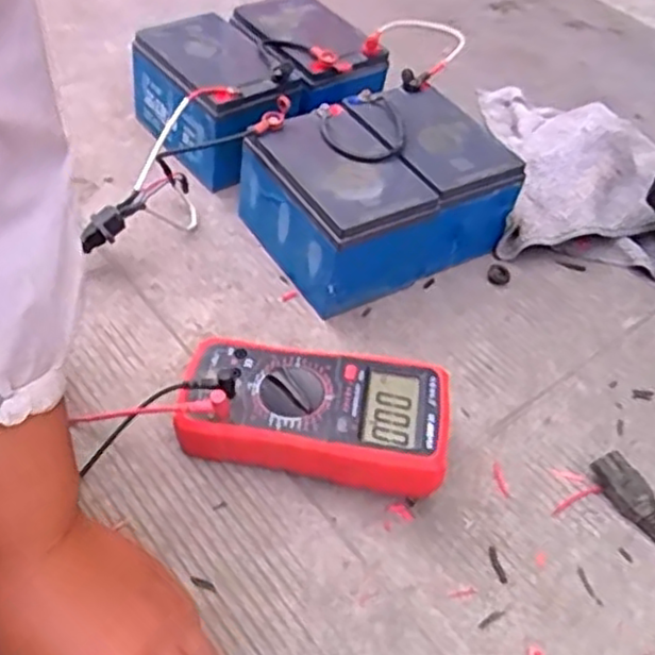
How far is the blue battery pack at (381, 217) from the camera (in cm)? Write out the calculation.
Endpoints: (258, 241), (500, 141)
Actual span ~ 23.4 cm
Apparent span = sqrt((500 - 258)**2 + (241 - 141)**2) = 262 px
Focal length ~ 750 px
Depth = focal length * actual span / apparent span = 750 * 23.4 / 262 = 67.0 cm
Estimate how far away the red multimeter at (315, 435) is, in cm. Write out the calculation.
Endpoints: (184, 377), (450, 426)
Actual span ~ 19.3 cm
Apparent span = sqrt((450 - 184)**2 + (426 - 377)**2) = 270 px
Depth = focal length * actual span / apparent span = 750 * 19.3 / 270 = 53.6 cm
